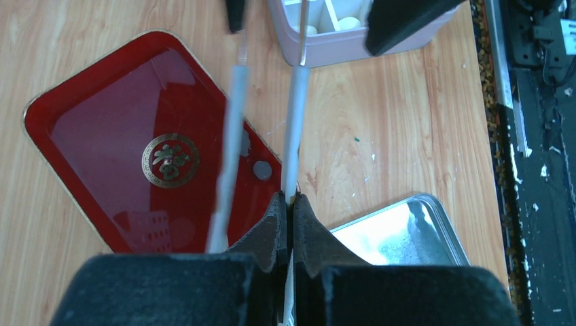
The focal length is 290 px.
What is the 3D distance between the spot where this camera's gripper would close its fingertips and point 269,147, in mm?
141

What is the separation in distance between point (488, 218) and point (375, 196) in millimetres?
126

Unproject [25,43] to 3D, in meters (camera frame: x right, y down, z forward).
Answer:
(-0.279, -0.127, 0.303)

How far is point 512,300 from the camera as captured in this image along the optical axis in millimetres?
300

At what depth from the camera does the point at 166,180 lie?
286 millimetres

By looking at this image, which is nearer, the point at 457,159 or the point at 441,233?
the point at 441,233

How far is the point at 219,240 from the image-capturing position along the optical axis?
0.279 meters

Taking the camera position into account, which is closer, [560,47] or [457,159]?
[457,159]

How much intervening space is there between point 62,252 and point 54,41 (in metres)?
0.219

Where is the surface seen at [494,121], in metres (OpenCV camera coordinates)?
(0.240, -0.052, 0.347)

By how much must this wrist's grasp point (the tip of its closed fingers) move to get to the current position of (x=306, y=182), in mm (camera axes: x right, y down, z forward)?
(15, -1, 152)

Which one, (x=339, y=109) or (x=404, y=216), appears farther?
(x=339, y=109)

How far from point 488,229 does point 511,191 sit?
56 millimetres

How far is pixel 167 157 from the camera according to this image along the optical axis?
0.953 feet

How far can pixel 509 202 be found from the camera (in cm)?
32.2

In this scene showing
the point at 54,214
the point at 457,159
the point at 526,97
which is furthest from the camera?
the point at 526,97

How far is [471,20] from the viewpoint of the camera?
0.362 meters

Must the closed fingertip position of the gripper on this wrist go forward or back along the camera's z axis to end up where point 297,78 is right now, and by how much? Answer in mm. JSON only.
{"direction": "back", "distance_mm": 32}

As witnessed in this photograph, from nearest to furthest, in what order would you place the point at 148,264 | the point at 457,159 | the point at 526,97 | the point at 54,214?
1. the point at 148,264
2. the point at 54,214
3. the point at 457,159
4. the point at 526,97

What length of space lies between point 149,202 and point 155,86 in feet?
0.394

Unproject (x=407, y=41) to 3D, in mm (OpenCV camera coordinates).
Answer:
(128, -139, 326)

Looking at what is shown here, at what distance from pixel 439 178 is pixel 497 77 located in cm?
15.8

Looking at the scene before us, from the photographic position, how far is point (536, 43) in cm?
35.9

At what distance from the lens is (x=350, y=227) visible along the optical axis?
0.962 feet

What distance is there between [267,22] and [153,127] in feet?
0.565

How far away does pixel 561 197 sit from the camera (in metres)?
0.324

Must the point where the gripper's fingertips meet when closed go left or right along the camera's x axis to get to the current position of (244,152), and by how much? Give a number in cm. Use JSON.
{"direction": "left", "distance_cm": 4.6}
